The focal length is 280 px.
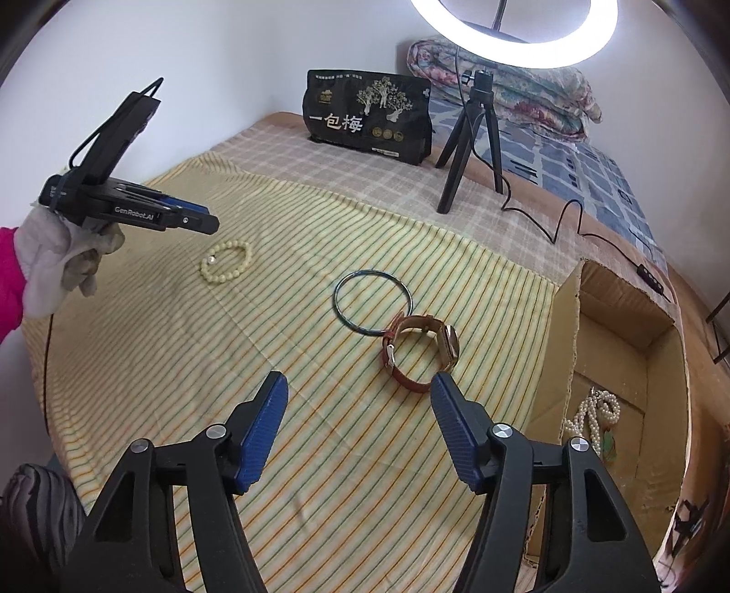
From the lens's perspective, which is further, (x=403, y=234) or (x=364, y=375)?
(x=403, y=234)

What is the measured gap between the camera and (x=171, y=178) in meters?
0.384

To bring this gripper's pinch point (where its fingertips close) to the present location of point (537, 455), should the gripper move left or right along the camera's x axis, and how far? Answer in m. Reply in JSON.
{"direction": "right", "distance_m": 0.051}

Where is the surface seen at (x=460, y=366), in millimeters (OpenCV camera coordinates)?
(80, 50, 207)

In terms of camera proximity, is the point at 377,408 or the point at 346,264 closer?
the point at 377,408

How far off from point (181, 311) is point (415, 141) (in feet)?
1.290

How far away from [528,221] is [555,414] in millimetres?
292

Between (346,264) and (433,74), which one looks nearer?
(346,264)

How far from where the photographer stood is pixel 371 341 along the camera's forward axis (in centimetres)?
21.9

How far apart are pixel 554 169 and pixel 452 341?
641mm

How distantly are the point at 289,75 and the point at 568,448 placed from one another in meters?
0.790

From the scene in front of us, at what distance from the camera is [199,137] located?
17.01 inches

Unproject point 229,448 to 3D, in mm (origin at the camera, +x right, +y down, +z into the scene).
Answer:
(-37, 41, 65)

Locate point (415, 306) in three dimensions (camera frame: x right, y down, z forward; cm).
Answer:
(4.9, 0.3, 24.2)

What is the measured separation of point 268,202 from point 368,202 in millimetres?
128

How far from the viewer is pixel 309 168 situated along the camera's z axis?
1.271 ft

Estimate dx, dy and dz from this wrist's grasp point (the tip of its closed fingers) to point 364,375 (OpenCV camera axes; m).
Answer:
(0.003, 0.016, 0.074)

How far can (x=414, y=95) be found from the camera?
13.02 inches

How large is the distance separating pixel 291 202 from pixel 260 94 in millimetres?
408

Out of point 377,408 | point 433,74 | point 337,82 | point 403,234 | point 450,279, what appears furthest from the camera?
point 433,74

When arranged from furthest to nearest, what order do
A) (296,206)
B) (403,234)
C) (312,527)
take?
(296,206) → (403,234) → (312,527)

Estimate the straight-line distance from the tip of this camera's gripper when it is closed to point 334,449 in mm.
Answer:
77

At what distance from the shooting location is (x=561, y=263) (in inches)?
11.21

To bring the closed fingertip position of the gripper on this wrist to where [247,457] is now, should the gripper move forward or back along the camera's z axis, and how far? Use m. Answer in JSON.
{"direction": "back", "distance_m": 0.065}

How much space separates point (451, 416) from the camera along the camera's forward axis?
0.280 ft

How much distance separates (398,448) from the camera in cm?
17.1

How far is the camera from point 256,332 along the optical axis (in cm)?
22.2
